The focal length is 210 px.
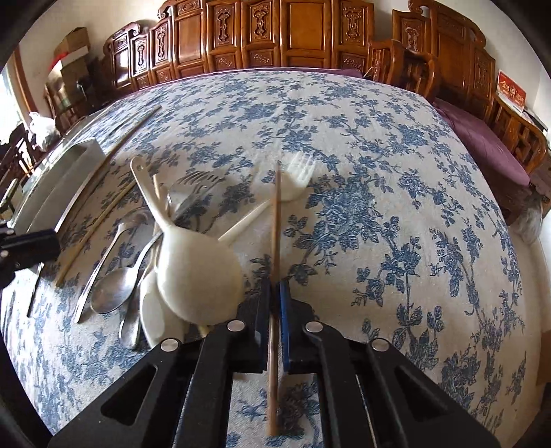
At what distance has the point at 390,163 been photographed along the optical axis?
196 mm

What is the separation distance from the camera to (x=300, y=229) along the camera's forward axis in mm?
157

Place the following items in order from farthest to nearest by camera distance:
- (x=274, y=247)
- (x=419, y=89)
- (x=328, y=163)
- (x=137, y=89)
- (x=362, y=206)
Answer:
(x=137, y=89) → (x=419, y=89) → (x=328, y=163) → (x=362, y=206) → (x=274, y=247)

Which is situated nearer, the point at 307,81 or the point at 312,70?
the point at 307,81

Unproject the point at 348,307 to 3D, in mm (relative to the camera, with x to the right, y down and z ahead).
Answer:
(46, 47, 122)

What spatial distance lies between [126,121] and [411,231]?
563mm

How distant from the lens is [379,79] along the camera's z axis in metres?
0.55

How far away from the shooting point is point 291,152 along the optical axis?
0.692 feet

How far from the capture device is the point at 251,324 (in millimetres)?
83

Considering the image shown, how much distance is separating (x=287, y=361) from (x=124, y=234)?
0.18m

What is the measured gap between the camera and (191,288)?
110mm

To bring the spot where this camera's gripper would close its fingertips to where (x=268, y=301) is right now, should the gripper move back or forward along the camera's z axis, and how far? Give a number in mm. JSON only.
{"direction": "back", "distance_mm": 31}

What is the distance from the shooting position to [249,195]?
0.18 m

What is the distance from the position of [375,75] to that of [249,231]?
86.8 centimetres

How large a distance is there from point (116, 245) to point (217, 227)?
0.342 feet

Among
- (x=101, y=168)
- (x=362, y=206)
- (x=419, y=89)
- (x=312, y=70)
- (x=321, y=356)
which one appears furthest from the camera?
(x=312, y=70)

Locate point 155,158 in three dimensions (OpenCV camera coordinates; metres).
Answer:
(-0.155, -0.097, 0.233)

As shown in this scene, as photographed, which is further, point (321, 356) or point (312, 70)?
point (312, 70)

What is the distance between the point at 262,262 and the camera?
144mm

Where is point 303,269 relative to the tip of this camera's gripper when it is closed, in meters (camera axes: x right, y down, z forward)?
(0.018, -0.012, 0.009)

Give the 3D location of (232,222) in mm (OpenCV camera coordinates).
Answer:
(-33, -8, 164)

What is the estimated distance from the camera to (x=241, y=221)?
16.3cm

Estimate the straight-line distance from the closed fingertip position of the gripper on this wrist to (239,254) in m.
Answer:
0.04

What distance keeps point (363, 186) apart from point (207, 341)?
6.82 inches

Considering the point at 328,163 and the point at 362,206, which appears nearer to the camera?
the point at 362,206

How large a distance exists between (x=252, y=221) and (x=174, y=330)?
3.83 inches

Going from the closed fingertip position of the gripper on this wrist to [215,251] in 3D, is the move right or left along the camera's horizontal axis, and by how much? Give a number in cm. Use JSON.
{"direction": "left", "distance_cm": 3.7}
